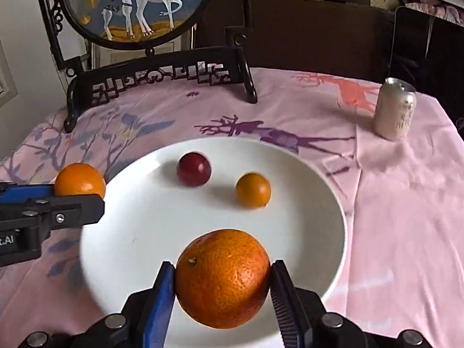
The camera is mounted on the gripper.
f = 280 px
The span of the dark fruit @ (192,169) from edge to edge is 39 mm.
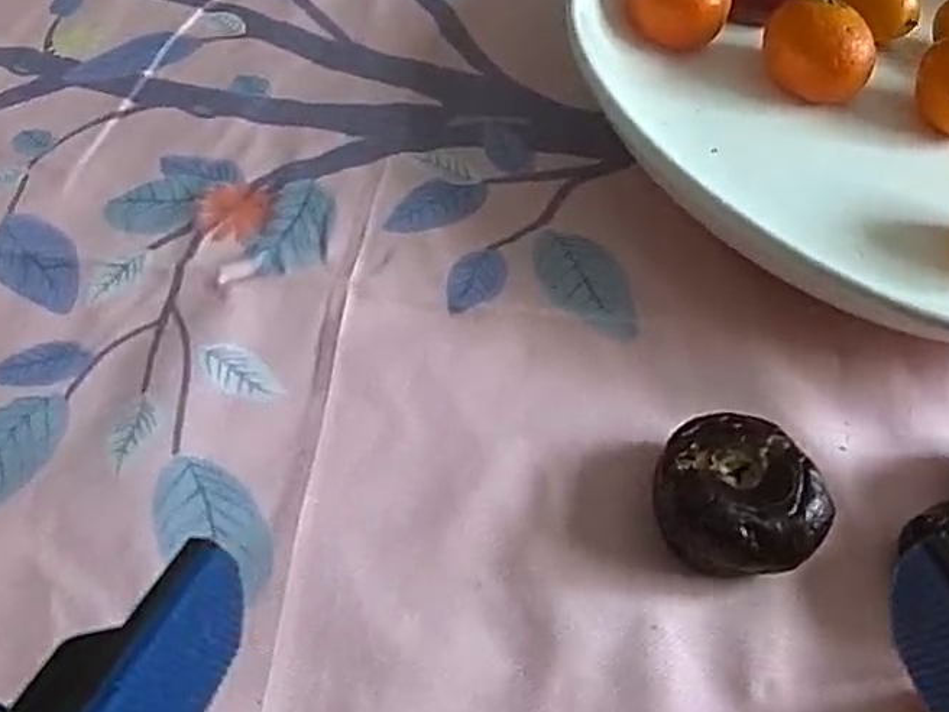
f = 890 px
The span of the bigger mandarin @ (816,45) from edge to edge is 44 mm.
